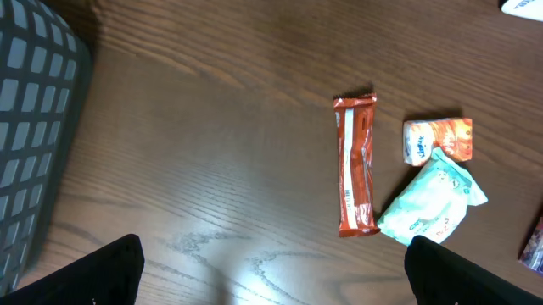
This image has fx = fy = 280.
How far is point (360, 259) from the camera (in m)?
0.369
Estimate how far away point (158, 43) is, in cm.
34.0
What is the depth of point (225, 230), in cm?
36.3
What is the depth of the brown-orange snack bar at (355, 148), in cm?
36.1
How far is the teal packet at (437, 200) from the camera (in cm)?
33.5
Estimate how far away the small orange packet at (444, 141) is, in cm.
31.7
